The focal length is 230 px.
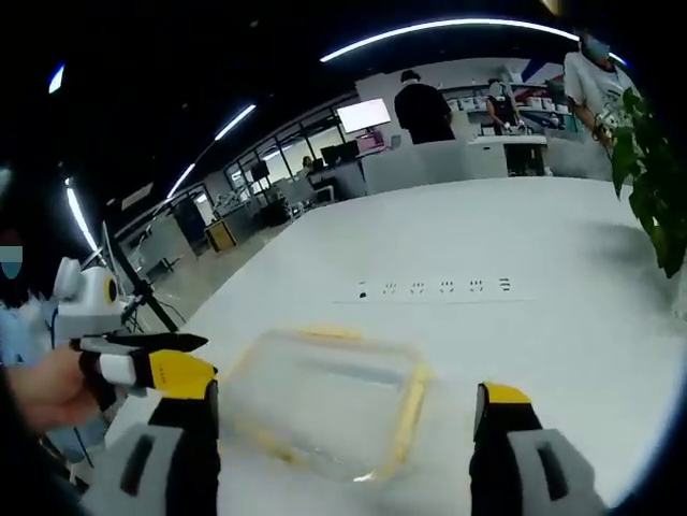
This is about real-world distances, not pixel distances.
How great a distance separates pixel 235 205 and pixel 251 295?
516.9 cm

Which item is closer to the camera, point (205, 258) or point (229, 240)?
point (229, 240)

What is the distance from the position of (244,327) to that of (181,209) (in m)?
6.602

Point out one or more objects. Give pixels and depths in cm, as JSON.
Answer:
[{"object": "yellow latch", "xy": [408, 409], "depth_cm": 17.8}]

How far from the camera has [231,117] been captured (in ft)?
10.949

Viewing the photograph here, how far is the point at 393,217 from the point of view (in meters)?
0.590

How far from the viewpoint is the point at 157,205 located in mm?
4402

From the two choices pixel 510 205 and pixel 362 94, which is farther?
pixel 362 94

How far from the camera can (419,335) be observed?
24.7cm

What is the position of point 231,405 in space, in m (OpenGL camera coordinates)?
(-0.155, -0.177, -0.241)

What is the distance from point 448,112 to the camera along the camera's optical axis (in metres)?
1.510

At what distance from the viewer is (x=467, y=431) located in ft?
0.447

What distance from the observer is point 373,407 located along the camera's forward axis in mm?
193

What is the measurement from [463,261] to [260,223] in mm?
5244

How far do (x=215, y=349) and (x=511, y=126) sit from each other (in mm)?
4221

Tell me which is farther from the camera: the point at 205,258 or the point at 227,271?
the point at 205,258

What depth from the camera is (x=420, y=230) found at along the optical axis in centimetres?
46.9

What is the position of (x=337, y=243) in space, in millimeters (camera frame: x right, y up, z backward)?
(-20, 81, -568)
